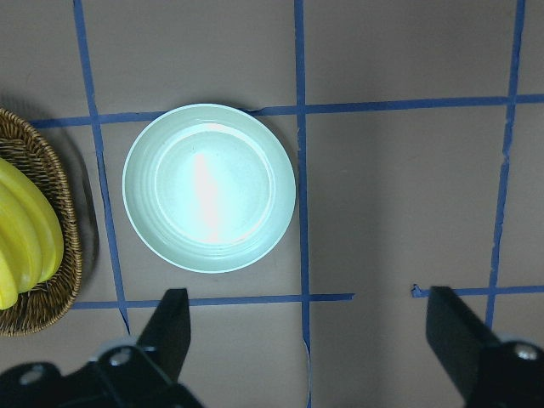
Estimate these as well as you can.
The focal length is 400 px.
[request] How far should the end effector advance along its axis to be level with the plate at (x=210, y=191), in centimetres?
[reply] 31.4 centimetres
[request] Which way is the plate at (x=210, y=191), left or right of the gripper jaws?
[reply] left
